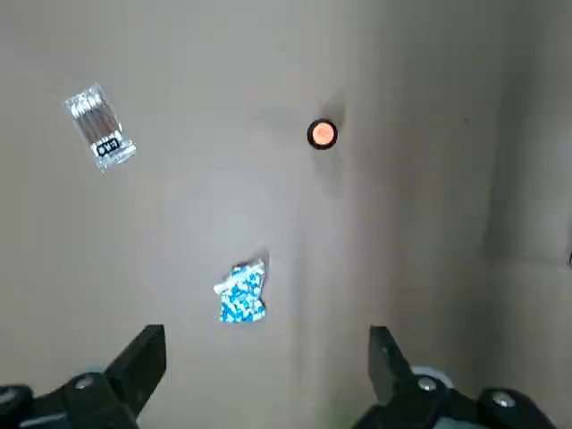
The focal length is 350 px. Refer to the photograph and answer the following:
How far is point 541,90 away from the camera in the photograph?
0.539m

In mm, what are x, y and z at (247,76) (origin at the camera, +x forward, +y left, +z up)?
(559, 65, 231)

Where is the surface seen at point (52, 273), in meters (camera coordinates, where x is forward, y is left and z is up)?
(0.650, 0.445, -0.103)

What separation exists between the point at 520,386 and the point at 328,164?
1.812 ft

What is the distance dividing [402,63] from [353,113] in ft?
0.346

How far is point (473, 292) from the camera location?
61.2 cm

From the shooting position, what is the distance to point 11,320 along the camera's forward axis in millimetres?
676

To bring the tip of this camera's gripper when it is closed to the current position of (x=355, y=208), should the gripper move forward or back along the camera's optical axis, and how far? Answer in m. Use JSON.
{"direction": "forward", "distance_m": 0.438}

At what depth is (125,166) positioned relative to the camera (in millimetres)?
600

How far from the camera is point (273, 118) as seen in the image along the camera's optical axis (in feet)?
1.871

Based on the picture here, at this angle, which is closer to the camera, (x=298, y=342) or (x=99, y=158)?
(x=99, y=158)

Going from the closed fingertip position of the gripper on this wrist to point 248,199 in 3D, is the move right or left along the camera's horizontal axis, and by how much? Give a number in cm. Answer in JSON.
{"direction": "left", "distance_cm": 5.8}

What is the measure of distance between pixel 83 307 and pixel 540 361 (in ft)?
2.829

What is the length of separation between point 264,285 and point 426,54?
0.468 meters

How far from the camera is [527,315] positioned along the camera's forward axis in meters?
0.615

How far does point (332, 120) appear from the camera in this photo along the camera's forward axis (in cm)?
56.6

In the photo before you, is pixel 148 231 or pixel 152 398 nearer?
pixel 148 231

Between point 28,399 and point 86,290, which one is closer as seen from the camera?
point 28,399

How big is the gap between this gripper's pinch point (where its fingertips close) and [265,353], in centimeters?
54.5

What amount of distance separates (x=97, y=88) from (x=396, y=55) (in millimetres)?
491

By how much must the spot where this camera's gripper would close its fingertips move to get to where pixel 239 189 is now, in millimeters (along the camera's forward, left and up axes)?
(442, 75, 102)

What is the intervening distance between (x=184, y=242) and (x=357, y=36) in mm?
450

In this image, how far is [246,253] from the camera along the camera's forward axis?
621 mm

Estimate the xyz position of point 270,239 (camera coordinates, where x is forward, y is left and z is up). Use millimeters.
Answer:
(614, 30, -36)

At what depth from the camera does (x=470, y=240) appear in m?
0.594

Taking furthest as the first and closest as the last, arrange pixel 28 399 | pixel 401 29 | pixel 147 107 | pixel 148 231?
pixel 148 231 > pixel 147 107 > pixel 401 29 > pixel 28 399

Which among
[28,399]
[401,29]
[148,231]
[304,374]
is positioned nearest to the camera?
[28,399]
